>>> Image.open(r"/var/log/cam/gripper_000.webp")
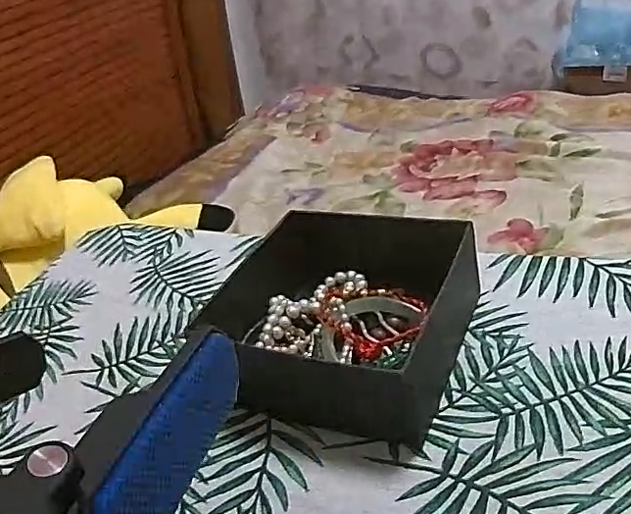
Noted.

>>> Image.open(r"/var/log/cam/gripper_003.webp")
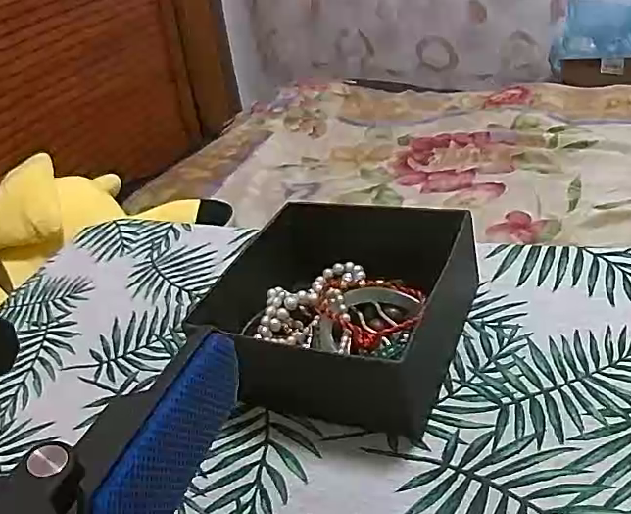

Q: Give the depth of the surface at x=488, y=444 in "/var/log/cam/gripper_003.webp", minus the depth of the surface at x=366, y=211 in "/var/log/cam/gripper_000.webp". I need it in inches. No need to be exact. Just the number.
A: -33
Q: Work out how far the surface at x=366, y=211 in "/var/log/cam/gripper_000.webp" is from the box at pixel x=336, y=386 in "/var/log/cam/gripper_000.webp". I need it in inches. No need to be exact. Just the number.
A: 33
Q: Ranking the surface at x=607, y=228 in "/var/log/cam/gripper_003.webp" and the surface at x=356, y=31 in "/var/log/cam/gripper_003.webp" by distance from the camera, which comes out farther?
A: surface at x=356, y=31 in "/var/log/cam/gripper_003.webp"
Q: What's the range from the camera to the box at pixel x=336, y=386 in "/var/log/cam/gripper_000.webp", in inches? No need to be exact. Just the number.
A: 11
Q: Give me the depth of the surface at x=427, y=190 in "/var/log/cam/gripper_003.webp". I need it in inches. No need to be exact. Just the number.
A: 44
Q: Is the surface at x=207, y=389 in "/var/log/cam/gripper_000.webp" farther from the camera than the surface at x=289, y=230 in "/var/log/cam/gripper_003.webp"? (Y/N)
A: N
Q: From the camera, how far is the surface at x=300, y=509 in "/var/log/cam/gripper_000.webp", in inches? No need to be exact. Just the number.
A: 11
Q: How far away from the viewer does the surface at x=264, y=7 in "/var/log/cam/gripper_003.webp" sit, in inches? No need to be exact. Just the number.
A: 92
